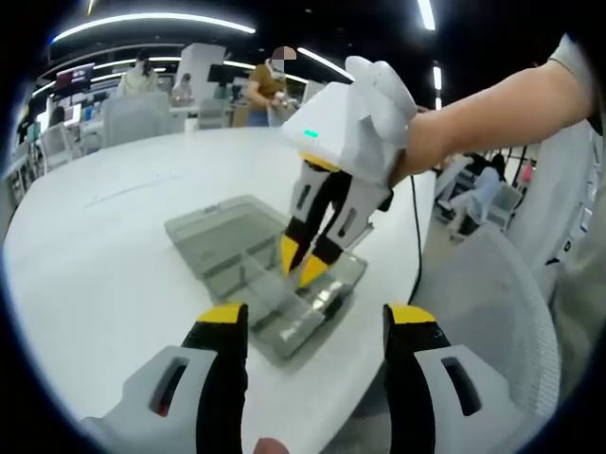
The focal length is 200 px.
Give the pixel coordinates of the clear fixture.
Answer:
[248, 248]

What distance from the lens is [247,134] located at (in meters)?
1.00

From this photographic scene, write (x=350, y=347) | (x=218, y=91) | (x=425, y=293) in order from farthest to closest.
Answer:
1. (x=218, y=91)
2. (x=425, y=293)
3. (x=350, y=347)

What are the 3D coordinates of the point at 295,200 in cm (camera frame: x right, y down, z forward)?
(-1.5, -1.9, 19.0)

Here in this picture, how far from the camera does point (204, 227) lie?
0.906 feet

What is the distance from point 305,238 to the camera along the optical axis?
190 mm

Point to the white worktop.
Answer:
(105, 255)

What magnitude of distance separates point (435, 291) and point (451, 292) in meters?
0.03

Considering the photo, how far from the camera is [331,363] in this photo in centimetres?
17.0

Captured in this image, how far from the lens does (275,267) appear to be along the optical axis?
0.879 feet

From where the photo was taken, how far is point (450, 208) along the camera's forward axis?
236.5cm

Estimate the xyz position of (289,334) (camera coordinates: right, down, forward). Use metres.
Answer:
(-0.024, 0.122, 0.190)

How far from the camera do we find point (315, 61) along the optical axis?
350.1cm

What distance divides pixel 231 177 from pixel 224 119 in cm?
281.5

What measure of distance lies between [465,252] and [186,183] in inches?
23.02

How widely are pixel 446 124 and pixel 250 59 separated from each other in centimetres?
468.6

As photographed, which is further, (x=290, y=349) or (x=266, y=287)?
(x=266, y=287)

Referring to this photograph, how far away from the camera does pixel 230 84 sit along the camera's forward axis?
3054 mm

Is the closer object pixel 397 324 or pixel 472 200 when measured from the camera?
pixel 397 324
